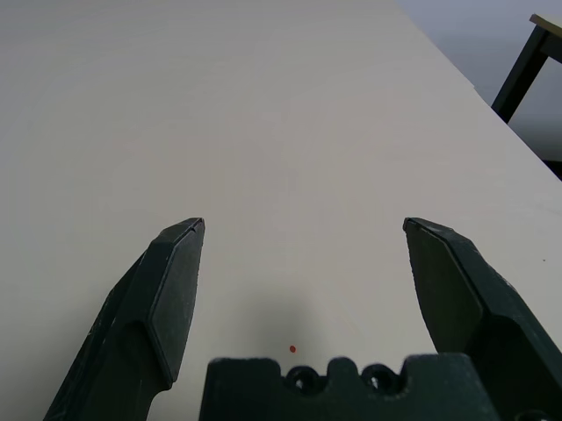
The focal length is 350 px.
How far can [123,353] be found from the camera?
2.71 inches

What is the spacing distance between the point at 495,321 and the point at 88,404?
83 millimetres

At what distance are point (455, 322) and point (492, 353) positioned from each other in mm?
12

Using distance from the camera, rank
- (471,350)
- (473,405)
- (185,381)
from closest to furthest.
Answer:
(473,405), (471,350), (185,381)

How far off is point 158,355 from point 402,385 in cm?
5.2

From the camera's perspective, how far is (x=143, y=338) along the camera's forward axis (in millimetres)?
75

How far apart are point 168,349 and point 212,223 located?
14.3cm

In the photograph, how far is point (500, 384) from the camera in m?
0.076

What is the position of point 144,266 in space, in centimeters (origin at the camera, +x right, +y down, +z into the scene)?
(-3.3, 1.4, 8.6)

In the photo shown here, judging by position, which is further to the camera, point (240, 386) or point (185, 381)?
point (185, 381)

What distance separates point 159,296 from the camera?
79 mm

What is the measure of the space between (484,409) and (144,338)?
0.215 ft

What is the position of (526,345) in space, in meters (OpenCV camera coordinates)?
(0.052, 0.028, 0.069)

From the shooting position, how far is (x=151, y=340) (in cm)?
7.4

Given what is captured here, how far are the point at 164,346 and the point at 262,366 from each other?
30mm

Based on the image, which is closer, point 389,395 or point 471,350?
point 389,395

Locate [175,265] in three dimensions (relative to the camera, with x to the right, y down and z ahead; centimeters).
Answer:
(-2.7, 1.5, 9.2)

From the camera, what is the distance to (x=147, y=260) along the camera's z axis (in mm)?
88

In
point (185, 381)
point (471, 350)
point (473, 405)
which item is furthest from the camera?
point (185, 381)

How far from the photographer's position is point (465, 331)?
0.084 m

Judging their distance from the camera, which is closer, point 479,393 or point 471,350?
point 479,393

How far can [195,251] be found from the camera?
0.109 meters

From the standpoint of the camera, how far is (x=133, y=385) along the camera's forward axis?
0.072m
